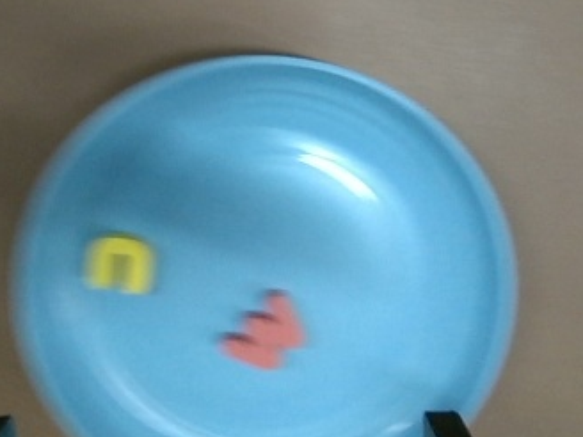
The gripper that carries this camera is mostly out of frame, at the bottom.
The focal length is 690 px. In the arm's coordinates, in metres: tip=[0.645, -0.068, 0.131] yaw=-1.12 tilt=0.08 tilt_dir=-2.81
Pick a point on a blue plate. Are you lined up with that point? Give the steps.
Blue plate: at (265, 258)
Spot straight below the gripper: (240, 254)
Error right in the image ~ 0.010 m
Error up in the image ~ -0.002 m
Image right, in the arm's axes = (cos(yaw), sin(yaw)) = (cos(-1.12), sin(-1.12)) = (0.436, -0.900)
Image up, in the arm's axes = (-sin(yaw), cos(yaw)) = (0.900, 0.436)
Move = error right * image right + error up * image up = 0.010 * (0.436, -0.900) + (-0.002) * (0.900, 0.436) = (0.003, -0.010) m
Goal = tip + move = (0.645, -0.068) + (0.003, -0.010) = (0.648, -0.078) m
Distance to move = sqrt(0.003**2 + (-0.010)**2) = 0.010 m
Lined up (within 0.02 m)? 0.010 < 0.02, so yes
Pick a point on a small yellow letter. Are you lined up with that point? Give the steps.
Small yellow letter: at (123, 258)
Spot straight below the gripper: (240, 254)
Error right in the image ~ -0.049 m
Error up in the image ~ 0.000 m
Image right, in the arm's axes = (cos(yaw), sin(yaw)) = (cos(-1.12), sin(-1.12)) = (0.436, -0.900)
Image up, in the arm's axes = (-sin(yaw), cos(yaw)) = (0.900, 0.436)
Move = error right * image right + error up * image up = -0.049 * (0.436, -0.900) + 0.000 * (0.900, 0.436) = (-0.021, 0.044) m
Goal = tip + move = (0.645, -0.068) + (-0.021, 0.044) = (0.624, -0.024) m
Distance to move = sqrt((-0.021)**2 + 0.044**2) = 0.049 m
Lined up (within 0.02 m)? 0.049 >= 0.02, so no
